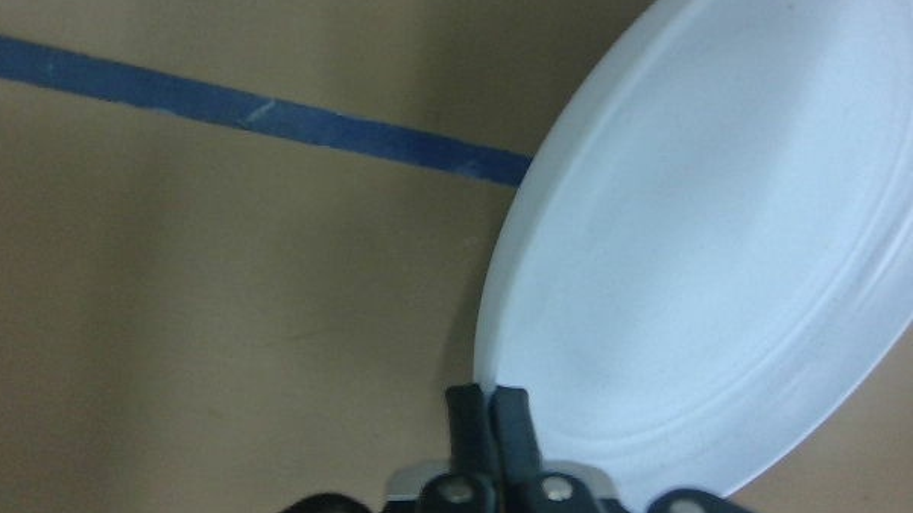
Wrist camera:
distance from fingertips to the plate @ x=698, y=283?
96 mm

